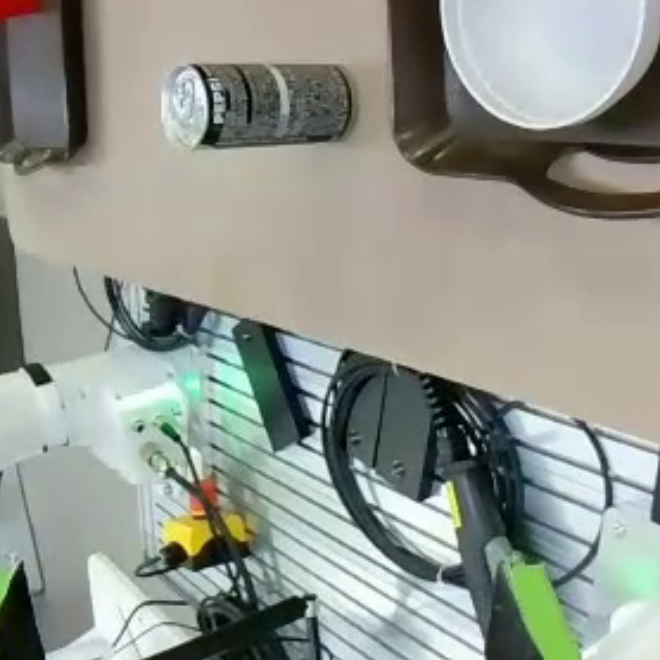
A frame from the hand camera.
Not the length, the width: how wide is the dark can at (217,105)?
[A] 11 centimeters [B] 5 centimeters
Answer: [B] 5 centimeters
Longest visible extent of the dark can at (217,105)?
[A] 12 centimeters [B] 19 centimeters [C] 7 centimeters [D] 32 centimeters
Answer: [A] 12 centimeters
